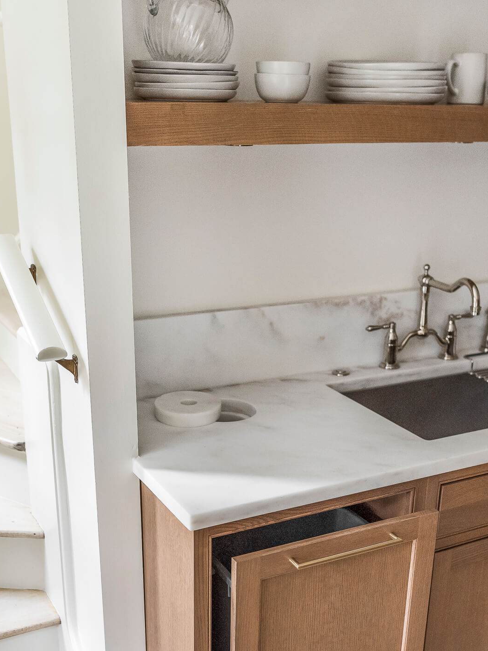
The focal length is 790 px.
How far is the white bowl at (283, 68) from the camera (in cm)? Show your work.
Edges: (256, 66), (309, 68)
True span: about 10.8 cm
Span in pixels = sqrt((309 - 256)^2 + (68 - 66)^2) = 53 px
Distance from the camera = focal length * true span / span in pixels = 790 * 10.8 / 53 = 161.0 cm
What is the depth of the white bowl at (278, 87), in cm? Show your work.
Edges: (255, 83), (309, 86)
True span: about 10.9 cm
Span in pixels = sqrt((309 - 255)^2 + (86 - 83)^2) = 54 px
Distance from the camera = focal length * true span / span in pixels = 790 * 10.9 / 54 = 159.5 cm
